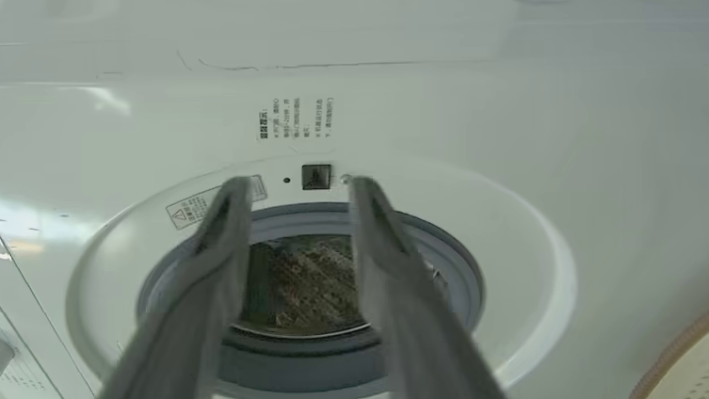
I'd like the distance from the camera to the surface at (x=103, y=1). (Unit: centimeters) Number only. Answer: 34.2
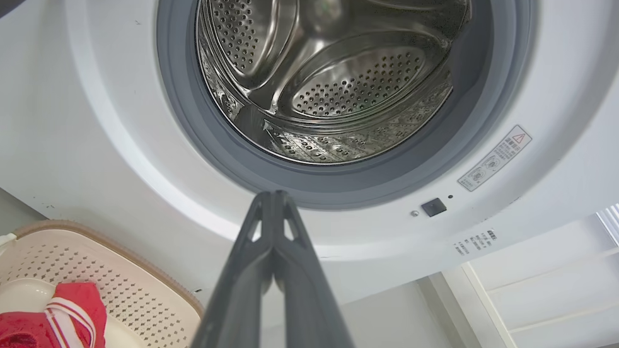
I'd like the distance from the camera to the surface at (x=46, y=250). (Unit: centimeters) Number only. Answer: 37.0
